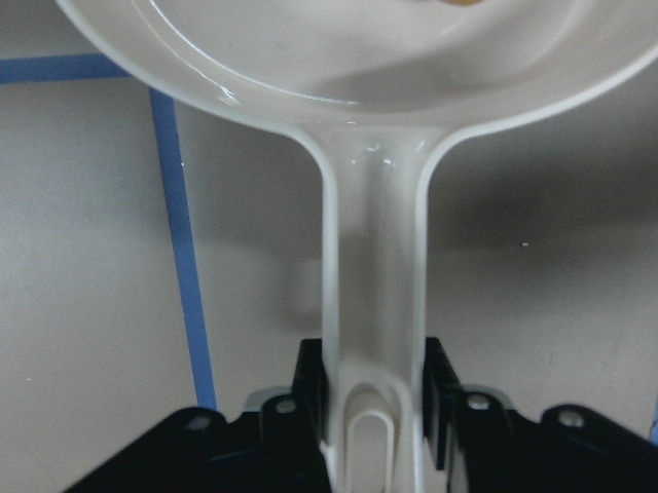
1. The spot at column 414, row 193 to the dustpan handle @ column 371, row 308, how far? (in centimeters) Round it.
4 cm
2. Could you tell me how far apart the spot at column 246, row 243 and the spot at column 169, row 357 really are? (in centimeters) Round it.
7 cm
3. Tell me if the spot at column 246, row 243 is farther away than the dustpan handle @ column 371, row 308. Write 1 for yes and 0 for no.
1
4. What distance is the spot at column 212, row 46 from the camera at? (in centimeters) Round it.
17 cm
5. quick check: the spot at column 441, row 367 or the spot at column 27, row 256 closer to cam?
the spot at column 441, row 367
